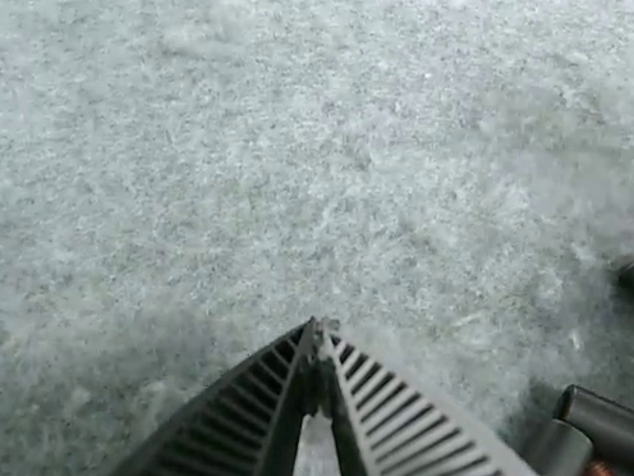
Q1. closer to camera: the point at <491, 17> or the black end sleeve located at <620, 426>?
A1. The black end sleeve located at <620, 426>

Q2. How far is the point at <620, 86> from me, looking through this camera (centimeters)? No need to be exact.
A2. About 27 cm

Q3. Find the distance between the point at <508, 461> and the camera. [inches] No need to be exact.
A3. About 3 in

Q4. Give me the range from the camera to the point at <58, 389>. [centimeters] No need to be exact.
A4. About 18 cm

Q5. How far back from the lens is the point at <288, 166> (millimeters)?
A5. About 236 mm

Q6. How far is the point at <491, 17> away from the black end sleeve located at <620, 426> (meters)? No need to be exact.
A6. About 0.22 m

